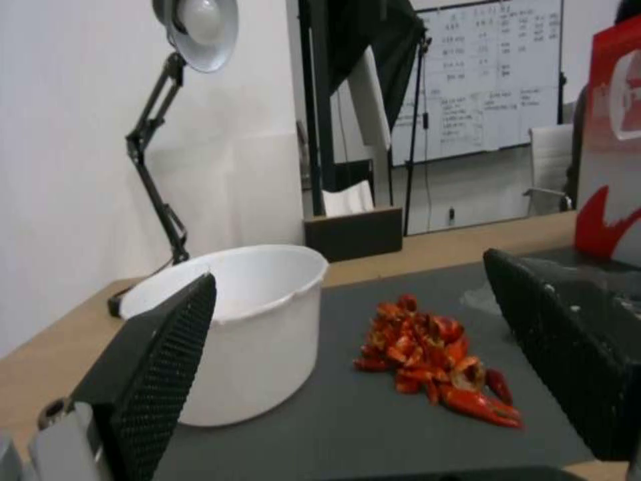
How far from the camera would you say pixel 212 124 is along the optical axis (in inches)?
31.01

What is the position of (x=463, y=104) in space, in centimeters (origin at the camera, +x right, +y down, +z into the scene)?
(116.4, -83.3, 260.3)

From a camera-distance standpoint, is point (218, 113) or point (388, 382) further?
point (218, 113)

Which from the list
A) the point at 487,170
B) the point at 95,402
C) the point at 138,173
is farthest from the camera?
the point at 487,170

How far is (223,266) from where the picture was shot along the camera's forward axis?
1.572ft

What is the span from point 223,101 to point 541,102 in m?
2.866

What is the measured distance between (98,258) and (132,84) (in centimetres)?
32.6

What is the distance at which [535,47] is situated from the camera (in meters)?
2.595

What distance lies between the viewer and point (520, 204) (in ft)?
9.925

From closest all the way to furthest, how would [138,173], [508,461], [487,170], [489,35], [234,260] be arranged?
[508,461] → [234,260] → [138,173] → [489,35] → [487,170]

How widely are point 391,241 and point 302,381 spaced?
46.9cm

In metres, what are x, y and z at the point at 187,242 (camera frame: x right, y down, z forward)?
(-0.331, -0.001, 0.820)

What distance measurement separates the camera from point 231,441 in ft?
0.981

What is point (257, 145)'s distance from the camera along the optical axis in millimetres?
760

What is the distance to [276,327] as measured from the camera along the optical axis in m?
0.305

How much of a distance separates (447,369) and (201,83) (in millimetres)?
710

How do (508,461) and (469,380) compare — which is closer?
(508,461)

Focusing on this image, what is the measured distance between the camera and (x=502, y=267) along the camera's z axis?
10.9cm

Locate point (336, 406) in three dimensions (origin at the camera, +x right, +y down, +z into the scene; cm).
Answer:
(1.7, 12.3, 32.4)

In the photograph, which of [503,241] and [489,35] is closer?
[503,241]

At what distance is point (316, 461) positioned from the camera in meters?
0.269

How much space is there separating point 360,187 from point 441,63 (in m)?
2.127

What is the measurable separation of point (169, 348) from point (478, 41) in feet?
9.917
